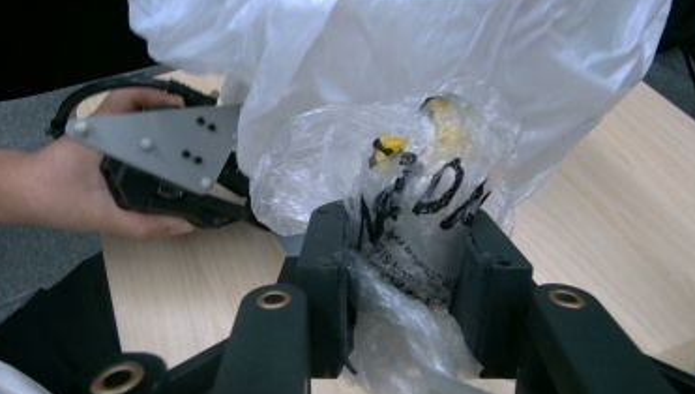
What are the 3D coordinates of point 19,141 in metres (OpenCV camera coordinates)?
(-0.976, -0.164, 1.236)

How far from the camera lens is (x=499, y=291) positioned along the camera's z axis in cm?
7.5

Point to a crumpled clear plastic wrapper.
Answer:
(413,235)

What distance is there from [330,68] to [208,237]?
0.800 ft

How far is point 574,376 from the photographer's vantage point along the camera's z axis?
0.175 ft

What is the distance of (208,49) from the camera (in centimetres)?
17.6

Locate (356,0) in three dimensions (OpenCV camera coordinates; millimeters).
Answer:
(3, -65, 136)

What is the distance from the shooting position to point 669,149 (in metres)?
0.412

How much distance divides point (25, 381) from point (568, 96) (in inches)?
16.92

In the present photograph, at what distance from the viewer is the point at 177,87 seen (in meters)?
0.251

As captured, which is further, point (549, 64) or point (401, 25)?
point (549, 64)

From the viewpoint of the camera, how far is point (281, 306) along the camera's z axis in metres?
0.069

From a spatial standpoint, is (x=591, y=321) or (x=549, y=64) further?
(x=549, y=64)

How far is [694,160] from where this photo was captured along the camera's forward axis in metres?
0.403

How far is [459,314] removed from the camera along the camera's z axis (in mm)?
89

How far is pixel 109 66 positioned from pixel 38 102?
374 mm

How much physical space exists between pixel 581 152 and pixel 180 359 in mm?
411

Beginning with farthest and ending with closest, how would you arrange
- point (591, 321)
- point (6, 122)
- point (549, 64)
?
point (6, 122)
point (549, 64)
point (591, 321)
